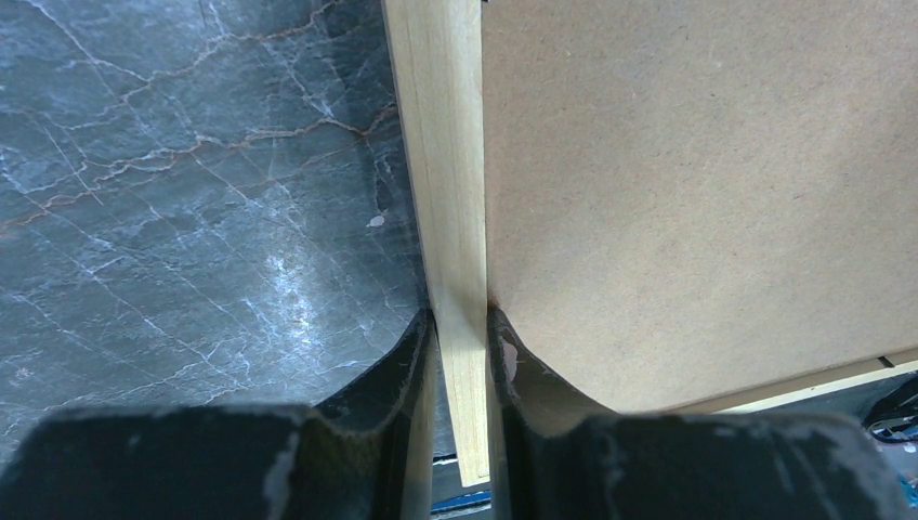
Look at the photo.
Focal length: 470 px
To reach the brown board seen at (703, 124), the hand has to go right.
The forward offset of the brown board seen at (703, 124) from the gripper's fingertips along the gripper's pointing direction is 2.5 centimeters.
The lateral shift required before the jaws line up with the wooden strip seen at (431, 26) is 0.5 centimeters left.
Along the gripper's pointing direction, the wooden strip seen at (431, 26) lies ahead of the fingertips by 0.9 centimeters.
